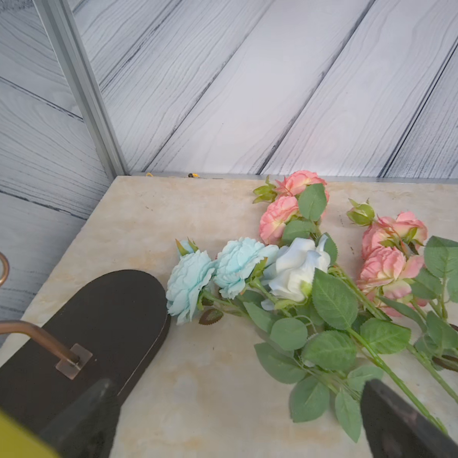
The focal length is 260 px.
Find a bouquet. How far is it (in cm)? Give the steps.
Location: (322, 315)
Edge pixels: (337, 419), (418, 220)
Apparent size = sqrt((418 - 337)^2 + (419 - 220)^2) = 215 px
Actual size ≈ 20.5 cm
Distance from the camera = focal length * actual size / apparent size = 260 * 20.5 / 215 = 24.8 cm
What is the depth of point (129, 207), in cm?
40.4
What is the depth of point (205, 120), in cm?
41.1
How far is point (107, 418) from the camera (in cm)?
8.2
